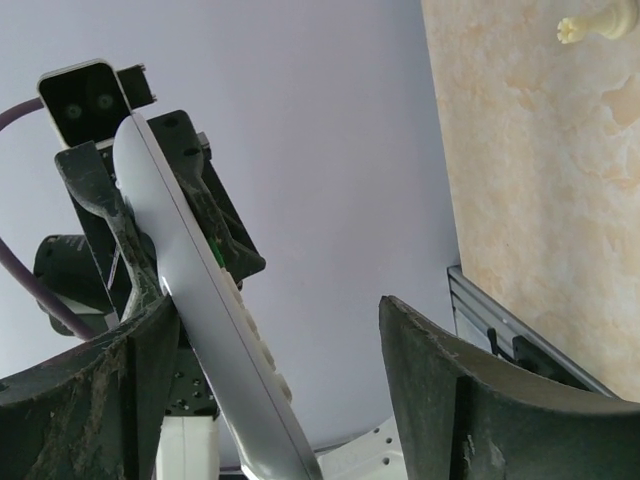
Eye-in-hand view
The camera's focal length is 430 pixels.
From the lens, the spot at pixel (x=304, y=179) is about sixty-six centimetres away.
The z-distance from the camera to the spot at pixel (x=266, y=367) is twelve centimetres.
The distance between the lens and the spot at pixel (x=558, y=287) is forty-two centimetres.
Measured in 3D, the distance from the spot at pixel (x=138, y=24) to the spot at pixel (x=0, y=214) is thirty-five centimetres.
